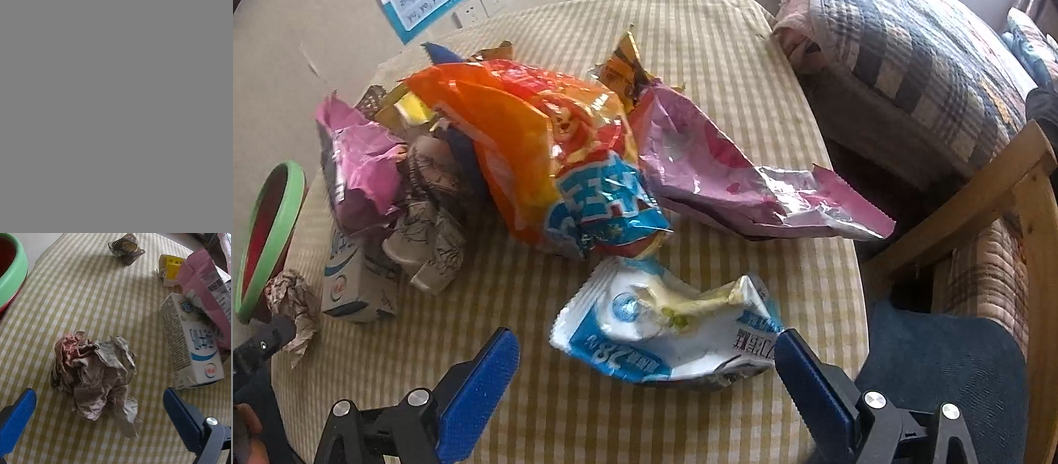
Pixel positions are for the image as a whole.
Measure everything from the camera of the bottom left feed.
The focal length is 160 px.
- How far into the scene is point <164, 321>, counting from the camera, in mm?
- That's 189 millimeters.
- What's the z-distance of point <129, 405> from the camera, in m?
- Roughly 0.125 meters.
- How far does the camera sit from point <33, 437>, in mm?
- I'd estimate 110 millimeters.
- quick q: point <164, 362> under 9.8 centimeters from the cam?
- No
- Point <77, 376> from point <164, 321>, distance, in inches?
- Somewhere around 5.2 inches.
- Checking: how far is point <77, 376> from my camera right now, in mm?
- Estimated at 110 millimeters.
